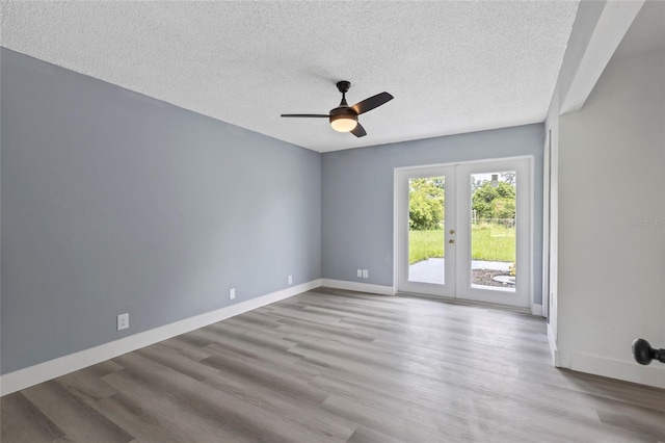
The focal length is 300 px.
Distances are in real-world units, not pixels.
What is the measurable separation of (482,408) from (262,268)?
3.25 meters

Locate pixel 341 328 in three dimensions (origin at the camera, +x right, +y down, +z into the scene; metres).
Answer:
(0.10, 1.22, 3.49)

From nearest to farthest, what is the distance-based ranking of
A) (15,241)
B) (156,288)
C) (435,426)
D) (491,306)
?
(435,426) < (15,241) < (156,288) < (491,306)

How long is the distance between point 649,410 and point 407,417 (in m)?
1.57

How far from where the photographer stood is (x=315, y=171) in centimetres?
558

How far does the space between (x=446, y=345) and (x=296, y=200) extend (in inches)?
126

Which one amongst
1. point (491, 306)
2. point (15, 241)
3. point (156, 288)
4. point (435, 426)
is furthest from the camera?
point (491, 306)

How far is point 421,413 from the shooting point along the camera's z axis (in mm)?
1940

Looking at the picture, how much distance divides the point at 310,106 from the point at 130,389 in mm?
3013

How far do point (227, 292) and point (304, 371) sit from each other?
6.11 ft

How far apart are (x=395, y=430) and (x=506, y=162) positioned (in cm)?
384

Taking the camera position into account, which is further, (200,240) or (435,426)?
(200,240)

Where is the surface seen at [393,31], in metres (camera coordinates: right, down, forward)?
(0.41, -1.27, 2.04)

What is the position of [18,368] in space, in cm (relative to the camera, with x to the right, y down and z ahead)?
(-234, 109, 226)

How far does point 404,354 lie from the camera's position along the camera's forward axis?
2.80 m

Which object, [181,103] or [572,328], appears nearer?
[572,328]

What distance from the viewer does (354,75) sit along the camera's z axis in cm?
264

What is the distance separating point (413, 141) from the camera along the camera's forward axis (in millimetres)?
4859

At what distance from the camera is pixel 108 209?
9.13ft

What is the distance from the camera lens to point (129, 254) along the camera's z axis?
9.61ft

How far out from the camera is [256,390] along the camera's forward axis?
223 cm

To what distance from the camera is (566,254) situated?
2531 mm

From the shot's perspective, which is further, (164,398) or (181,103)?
(181,103)
